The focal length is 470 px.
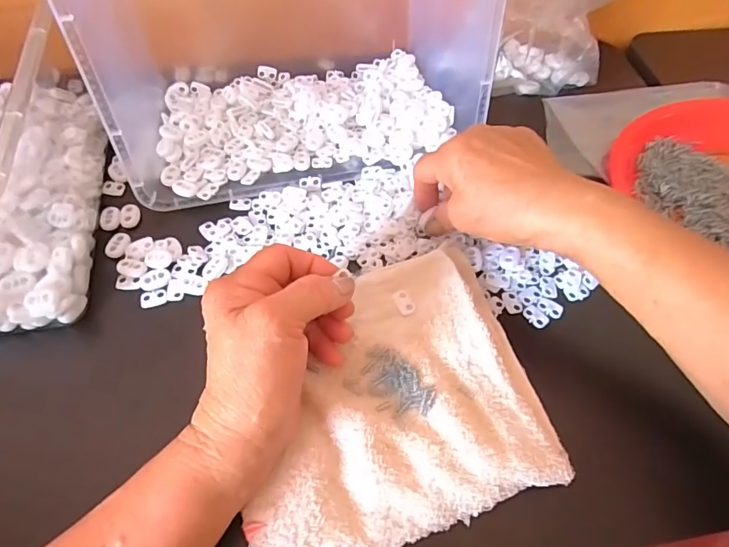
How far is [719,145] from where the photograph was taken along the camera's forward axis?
0.449m

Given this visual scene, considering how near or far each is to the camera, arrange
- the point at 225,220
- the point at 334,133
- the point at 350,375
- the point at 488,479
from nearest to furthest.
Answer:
1. the point at 488,479
2. the point at 350,375
3. the point at 225,220
4. the point at 334,133

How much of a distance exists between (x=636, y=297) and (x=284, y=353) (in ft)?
0.638

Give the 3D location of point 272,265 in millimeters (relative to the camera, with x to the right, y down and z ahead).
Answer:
(-53, -5, 272)

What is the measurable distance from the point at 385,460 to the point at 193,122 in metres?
0.338

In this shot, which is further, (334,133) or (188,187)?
(334,133)

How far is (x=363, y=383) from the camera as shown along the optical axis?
0.307 metres

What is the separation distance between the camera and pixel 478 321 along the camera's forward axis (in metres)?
0.326

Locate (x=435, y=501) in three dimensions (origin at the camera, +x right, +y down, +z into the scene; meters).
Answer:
(0.040, 0.127, 0.264)

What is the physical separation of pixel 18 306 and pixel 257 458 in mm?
208

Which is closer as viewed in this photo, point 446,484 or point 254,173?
point 446,484

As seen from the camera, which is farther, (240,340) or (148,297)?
(148,297)

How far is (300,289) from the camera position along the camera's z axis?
253mm

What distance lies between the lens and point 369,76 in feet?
1.572

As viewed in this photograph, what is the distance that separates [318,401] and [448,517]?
0.100 m

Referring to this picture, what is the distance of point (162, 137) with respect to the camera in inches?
16.54

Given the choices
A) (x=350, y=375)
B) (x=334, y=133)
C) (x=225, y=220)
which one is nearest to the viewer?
(x=350, y=375)

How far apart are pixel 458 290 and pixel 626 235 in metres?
0.119

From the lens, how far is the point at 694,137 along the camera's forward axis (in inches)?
17.99

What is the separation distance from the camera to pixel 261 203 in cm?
40.2

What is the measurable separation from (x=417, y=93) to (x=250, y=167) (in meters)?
0.179

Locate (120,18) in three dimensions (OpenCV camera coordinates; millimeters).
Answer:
(-207, -216, 401)

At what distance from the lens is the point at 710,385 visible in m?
0.252
